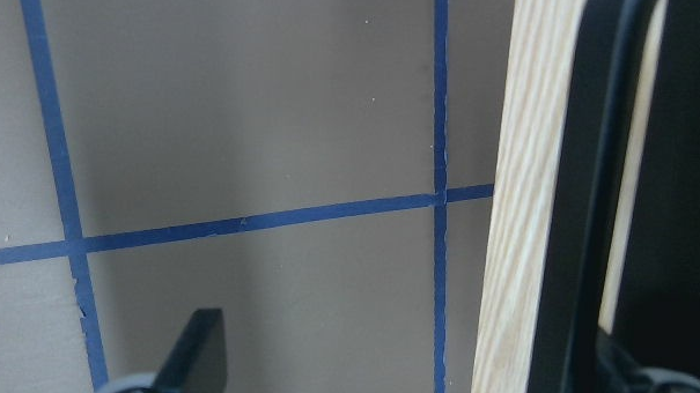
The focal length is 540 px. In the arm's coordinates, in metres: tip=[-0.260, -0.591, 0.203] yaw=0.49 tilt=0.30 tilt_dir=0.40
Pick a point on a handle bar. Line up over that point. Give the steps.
Handle bar: at (599, 213)
Spot straight below the gripper: (279, 182)
Error right in the picture ≈ 0.026 m
Error up in the picture ≈ 0.044 m, after correcting for the viewing angle (in raw pixels, the point is below the landing spot)
Picture right, in the arm's axes = (cos(yaw), sin(yaw)) = (cos(0.49), sin(0.49)) = (0.882, 0.471)
Picture up, in the arm's axes = (-sin(yaw), cos(yaw)) = (-0.471, 0.882)
Move = error right × picture right + error up × picture up = 0.026 × (0.882, 0.471) + 0.044 × (-0.471, 0.882) = (0.002, 0.051) m
New position = tip + move = (-0.260, -0.591) + (0.002, 0.051) = (-0.258, -0.540) m
Distance to move = √(0.002² + 0.051²) = 0.051 m
Lined up to begin with (within 0.02 m)? 0.051 ≥ 0.02, so no
